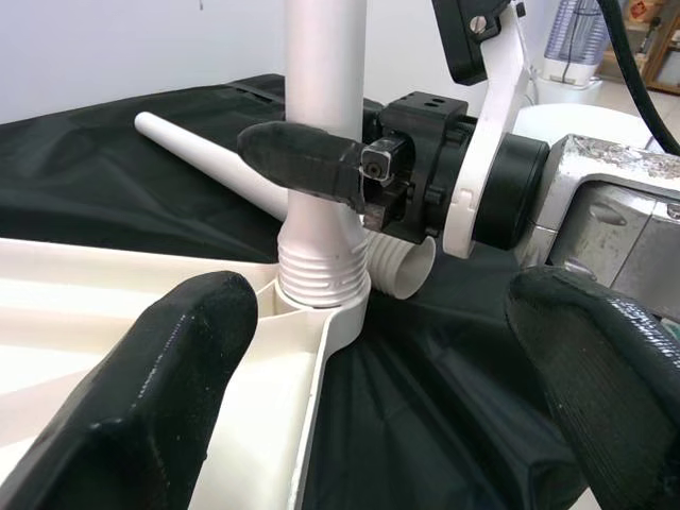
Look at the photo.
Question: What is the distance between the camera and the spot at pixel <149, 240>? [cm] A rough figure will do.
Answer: Approximately 25 centimeters

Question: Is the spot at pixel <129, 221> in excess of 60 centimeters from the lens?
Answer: No

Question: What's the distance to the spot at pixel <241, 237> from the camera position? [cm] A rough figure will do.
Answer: Approximately 27 centimeters

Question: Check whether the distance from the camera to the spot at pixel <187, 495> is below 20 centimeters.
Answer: Yes

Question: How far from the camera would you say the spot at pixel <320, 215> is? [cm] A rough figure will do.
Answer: Approximately 18 centimeters

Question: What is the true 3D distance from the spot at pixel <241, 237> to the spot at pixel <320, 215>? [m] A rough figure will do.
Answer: Approximately 0.10 meters

